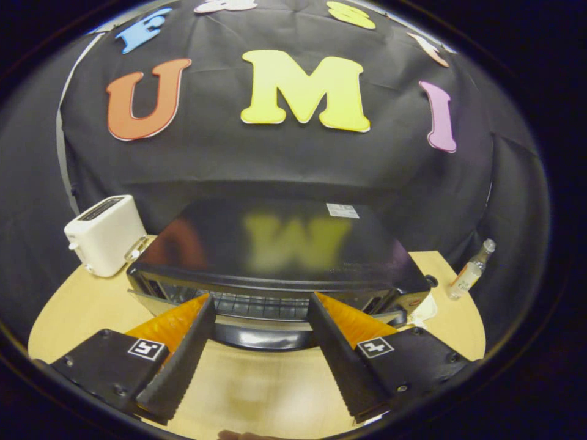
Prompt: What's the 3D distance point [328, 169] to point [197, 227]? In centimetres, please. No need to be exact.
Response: 39 centimetres.

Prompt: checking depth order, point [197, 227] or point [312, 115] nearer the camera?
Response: Point [197, 227].

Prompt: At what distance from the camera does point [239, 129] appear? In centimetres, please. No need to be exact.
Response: 44 centimetres.

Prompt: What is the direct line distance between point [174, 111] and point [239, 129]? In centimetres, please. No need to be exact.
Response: 20 centimetres.

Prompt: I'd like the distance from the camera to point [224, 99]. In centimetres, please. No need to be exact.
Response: 39 centimetres.

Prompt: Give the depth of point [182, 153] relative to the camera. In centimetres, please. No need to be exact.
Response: 44 centimetres.

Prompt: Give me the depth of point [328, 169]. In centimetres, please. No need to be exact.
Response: 50 centimetres.

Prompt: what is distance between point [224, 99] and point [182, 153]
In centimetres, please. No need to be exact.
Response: 20 centimetres.

